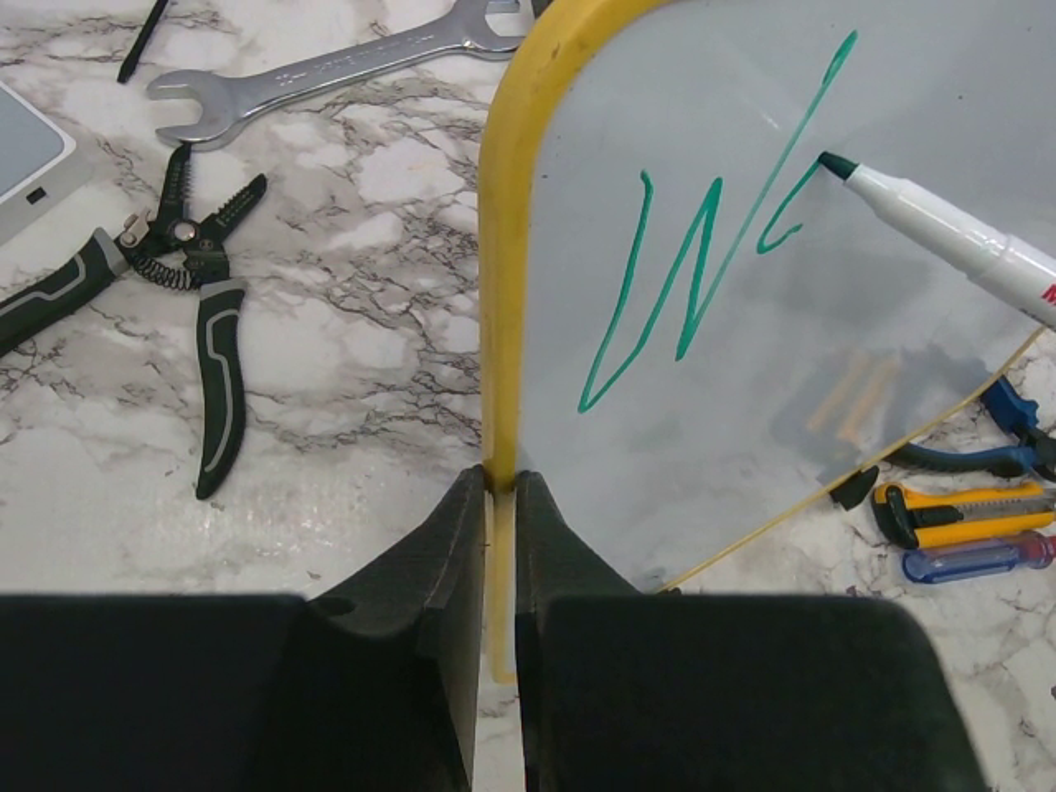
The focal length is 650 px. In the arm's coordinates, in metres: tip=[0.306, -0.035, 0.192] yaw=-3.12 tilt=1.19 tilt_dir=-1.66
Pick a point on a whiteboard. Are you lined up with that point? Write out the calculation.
Whiteboard: pixel (650, 485)
Going straight down, the gripper lands at: (504, 485)
Error right in the picture ≈ 0.053 m
Error up in the picture ≈ 0.007 m
Picture right, in the arm's axes = (cos(yaw), sin(yaw)) = (cos(-3.12), sin(-3.12)) = (-1.000, -0.022)
Picture up, in the arm's axes = (-sin(yaw), cos(yaw)) = (0.022, -1.000)
Move = error right · picture right + error up · picture up = 0.053 · (-1.000, -0.022) + 0.007 · (0.022, -1.000) = (-0.053, -0.008) m
New position = tip + move = (0.306, -0.035) + (-0.053, -0.008) = (0.253, -0.043) m
Distance to move = √((-0.053)² + (-0.008)²) = 0.054 m
Lined up (within 0.02 m)? 0.054 ≥ 0.02, so no
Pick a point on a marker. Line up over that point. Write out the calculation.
Marker: pixel (1010, 268)
Going straight down, the gripper lands at: (504, 485)
Error right in the picture ≈ 0.077 m
Error up in the picture ≈ 0.030 m
Picture right, in the arm's axes = (cos(yaw), sin(yaw)) = (cos(-3.12), sin(-3.12)) = (-1.000, -0.022)
Picture up, in the arm's axes = (-sin(yaw), cos(yaw)) = (0.022, -1.000)
Move = error right · picture right + error up · picture up = 0.077 · (-1.000, -0.022) + 0.030 · (0.022, -1.000) = (-0.076, -0.032) m
New position = tip + move = (0.306, -0.035) + (-0.076, -0.032) = (0.230, -0.067) m
Distance to move = √((-0.076)² + (-0.032)²) = 0.082 m
Lined up before the move (within 0.02 m)? 0.082 ≥ 0.02, so no
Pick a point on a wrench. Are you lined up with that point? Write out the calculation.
Wrench: pixel (233, 99)
Going straight down, the gripper lands at: (504, 485)
Error right in the picture ≈ -0.111 m
Error up in the picture ≈ 0.225 m
Picture right, in the arm's axes = (cos(yaw), sin(yaw)) = (cos(-3.12), sin(-3.12)) = (-1.000, -0.022)
Picture up, in the arm's axes = (-sin(yaw), cos(yaw)) = (0.022, -1.000)
Move = error right · picture right + error up · picture up = -0.111 · (-1.000, -0.022) + 0.225 · (0.022, -1.000) = (0.116, -0.223) m
New position = tip + move = (0.306, -0.035) + (0.116, -0.223) = (0.422, -0.258) m
Distance to move = √(0.116² + (-0.223)²) = 0.251 m
Lined up (within 0.02 m)? 0.251 ≥ 0.02, so no
